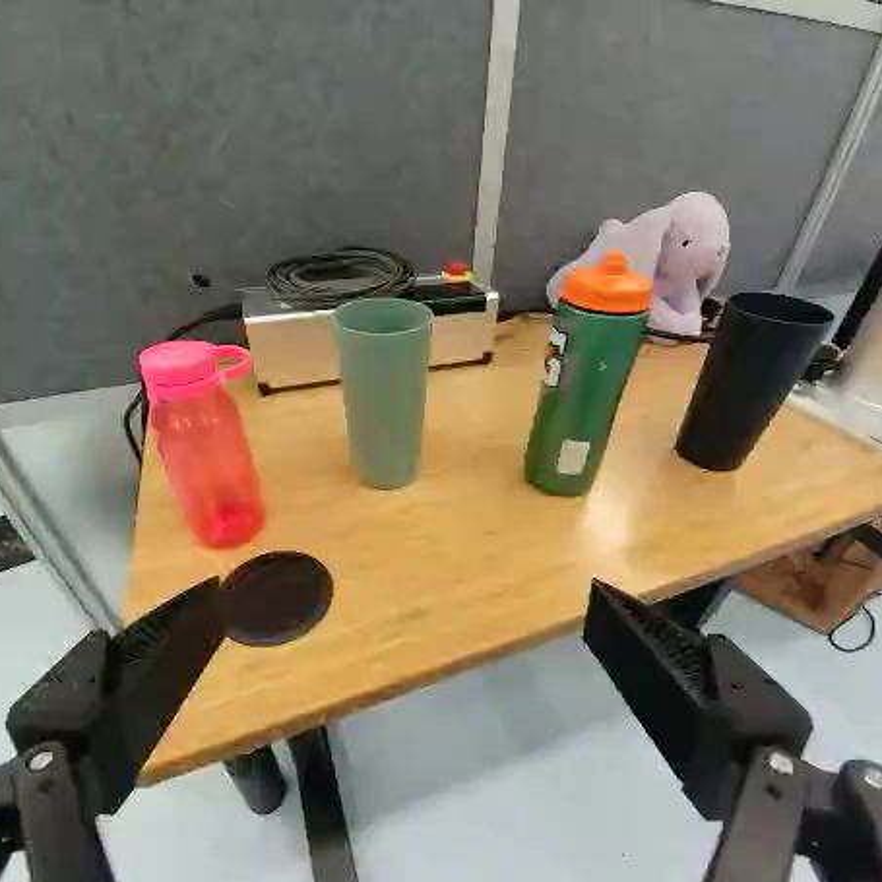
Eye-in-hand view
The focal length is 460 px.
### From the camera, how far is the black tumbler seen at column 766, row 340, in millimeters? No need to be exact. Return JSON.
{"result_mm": 418}

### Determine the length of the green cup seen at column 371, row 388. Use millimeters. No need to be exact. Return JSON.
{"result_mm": 184}

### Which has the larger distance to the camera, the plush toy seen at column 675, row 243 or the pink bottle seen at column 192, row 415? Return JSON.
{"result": "plush toy"}

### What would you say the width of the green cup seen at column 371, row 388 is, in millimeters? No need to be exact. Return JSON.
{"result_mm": 74}

